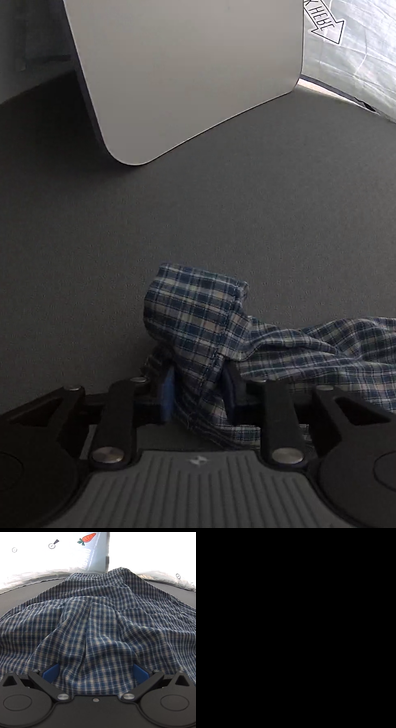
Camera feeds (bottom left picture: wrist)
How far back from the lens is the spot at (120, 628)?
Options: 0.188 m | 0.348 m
0.188 m
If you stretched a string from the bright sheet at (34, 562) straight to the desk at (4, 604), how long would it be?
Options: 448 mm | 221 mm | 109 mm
221 mm
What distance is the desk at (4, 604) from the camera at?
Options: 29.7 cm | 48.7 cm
29.7 cm
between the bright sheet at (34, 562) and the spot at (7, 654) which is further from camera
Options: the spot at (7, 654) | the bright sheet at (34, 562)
the bright sheet at (34, 562)
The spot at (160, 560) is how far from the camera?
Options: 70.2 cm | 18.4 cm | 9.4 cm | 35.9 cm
35.9 cm
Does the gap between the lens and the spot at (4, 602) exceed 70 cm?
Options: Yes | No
No
